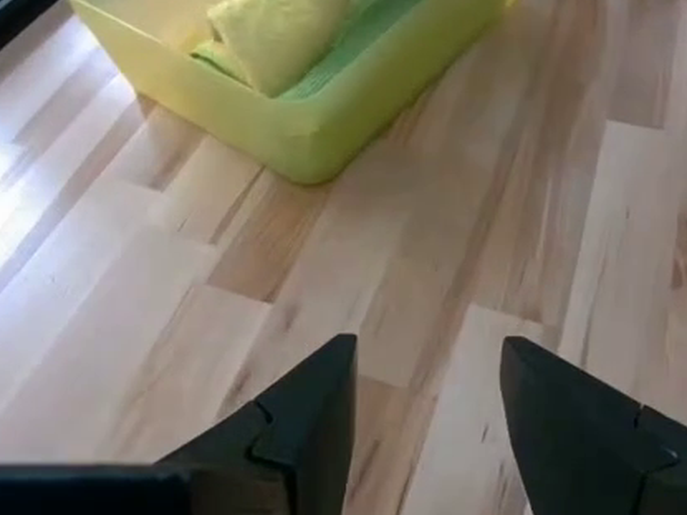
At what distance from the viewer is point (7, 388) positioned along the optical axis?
0.253 metres

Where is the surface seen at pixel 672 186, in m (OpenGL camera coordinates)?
(0.175, 0.038, -0.270)

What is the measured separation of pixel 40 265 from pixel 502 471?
0.249 meters

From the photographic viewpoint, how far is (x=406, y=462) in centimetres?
21.5

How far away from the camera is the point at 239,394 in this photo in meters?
0.240

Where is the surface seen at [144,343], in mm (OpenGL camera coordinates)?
(-93, -41, -260)

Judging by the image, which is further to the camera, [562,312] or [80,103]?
[80,103]

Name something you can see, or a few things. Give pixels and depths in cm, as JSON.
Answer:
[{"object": "basket", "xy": [290, 131], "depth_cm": 25.5}]

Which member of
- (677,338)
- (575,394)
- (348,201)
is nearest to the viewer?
(575,394)

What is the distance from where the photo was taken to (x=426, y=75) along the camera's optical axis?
31.7cm

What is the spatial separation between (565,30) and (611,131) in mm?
97

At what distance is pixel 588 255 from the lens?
0.254 meters

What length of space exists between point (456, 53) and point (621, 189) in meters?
0.136

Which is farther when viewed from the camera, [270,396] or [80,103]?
[80,103]

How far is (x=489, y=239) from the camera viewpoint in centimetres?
26.7

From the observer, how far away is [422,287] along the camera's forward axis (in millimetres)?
257

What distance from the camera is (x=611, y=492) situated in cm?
6.3

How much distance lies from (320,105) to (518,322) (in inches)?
5.31
